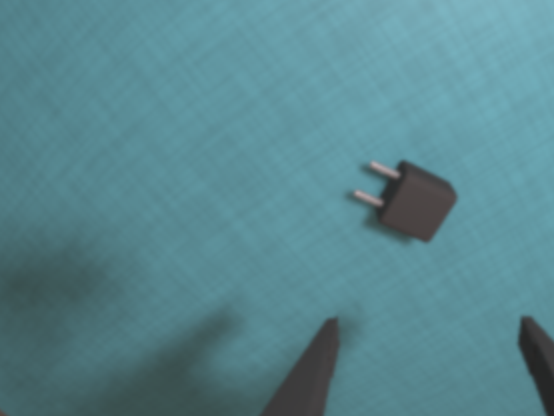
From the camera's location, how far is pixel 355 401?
0.355m

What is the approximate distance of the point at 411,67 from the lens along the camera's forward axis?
9.44 inches

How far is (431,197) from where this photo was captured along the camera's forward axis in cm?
24.5

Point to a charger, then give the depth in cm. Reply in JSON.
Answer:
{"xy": [411, 201], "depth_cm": 24.7}

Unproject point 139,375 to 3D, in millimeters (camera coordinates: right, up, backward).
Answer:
(-117, -130, -359)

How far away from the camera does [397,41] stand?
9.23 inches

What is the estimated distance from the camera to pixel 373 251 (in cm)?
29.2

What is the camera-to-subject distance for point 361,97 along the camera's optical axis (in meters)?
0.250

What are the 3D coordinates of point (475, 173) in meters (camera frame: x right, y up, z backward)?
(0.116, 0.022, -0.262)

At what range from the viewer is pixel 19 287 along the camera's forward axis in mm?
330

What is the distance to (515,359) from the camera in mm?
326
